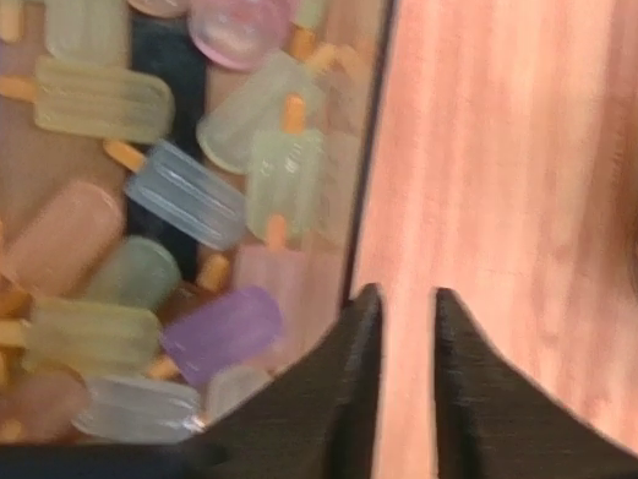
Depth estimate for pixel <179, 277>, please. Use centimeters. 18.9
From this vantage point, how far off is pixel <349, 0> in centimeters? 18.4
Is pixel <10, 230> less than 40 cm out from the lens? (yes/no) yes
